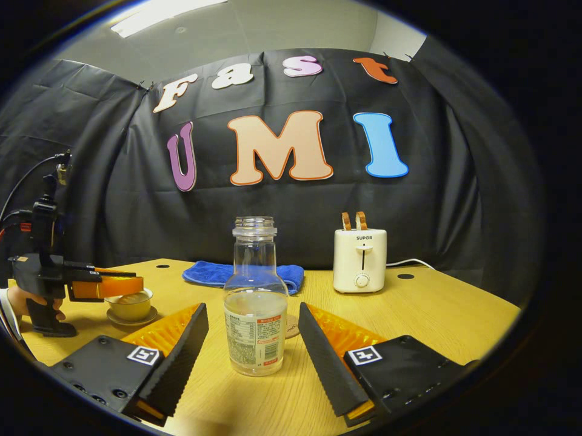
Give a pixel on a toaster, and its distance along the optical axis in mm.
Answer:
(359,260), 400 mm

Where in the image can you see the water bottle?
[254,297]

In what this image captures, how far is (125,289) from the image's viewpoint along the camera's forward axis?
0.616ft

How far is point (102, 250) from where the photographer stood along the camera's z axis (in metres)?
0.662

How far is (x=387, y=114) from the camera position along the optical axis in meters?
0.586

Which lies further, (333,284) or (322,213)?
(322,213)

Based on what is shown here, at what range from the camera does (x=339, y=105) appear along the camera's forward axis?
62.7 centimetres

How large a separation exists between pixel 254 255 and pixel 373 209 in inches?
21.97

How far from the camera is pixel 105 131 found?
0.695 m

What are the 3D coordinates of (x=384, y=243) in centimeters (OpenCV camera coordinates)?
(21.2, 6.1, 39.7)

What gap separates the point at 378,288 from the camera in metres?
0.391

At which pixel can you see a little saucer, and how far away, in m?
[131, 319], 0.178 m

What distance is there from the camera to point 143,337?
6.6 cm

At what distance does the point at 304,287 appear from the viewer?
479mm

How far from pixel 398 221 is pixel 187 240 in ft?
2.755

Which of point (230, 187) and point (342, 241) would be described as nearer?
point (342, 241)

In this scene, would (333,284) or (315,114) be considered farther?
(315,114)

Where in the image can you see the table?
[438, 321]

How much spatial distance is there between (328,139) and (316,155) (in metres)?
0.085

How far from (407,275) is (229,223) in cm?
66.6

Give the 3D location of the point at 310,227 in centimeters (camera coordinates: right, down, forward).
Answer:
(6.8, 3.6, 65.7)
